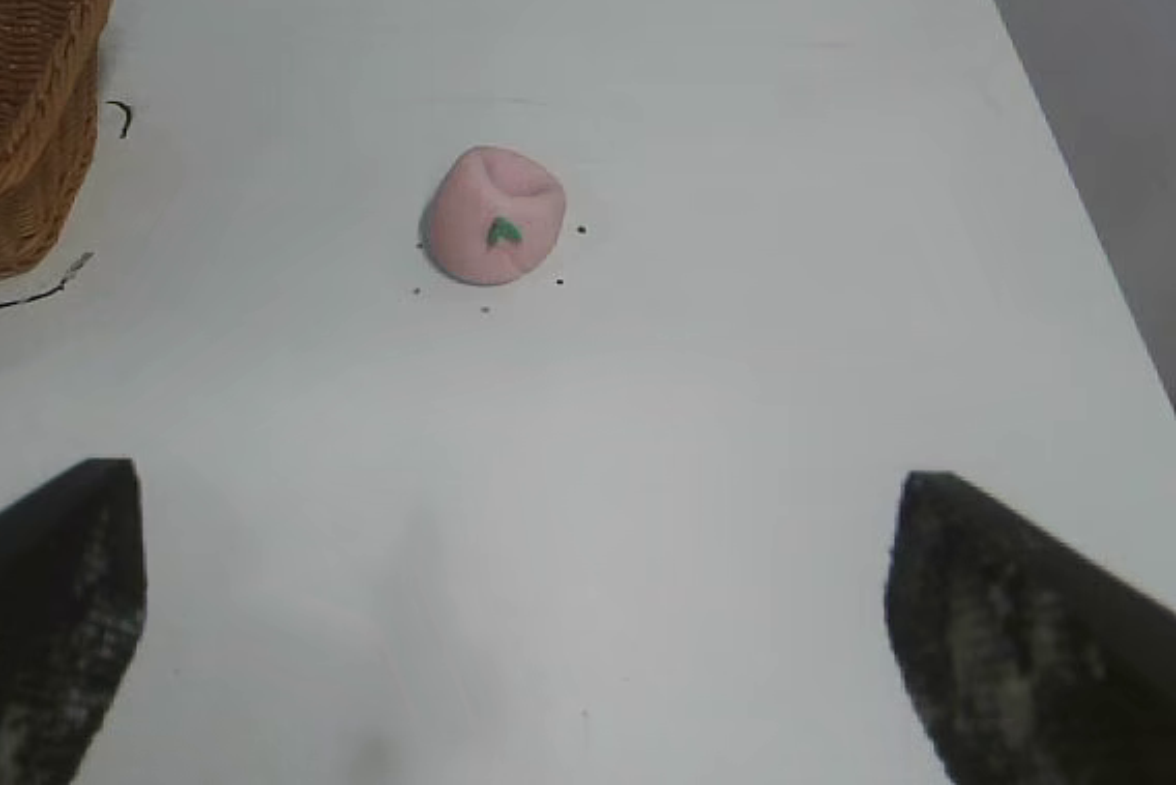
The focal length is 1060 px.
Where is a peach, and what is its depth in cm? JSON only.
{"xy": [497, 206], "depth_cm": 46.2}
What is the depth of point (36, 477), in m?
0.418
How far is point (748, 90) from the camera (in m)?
0.575
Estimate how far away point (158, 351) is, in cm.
46.1
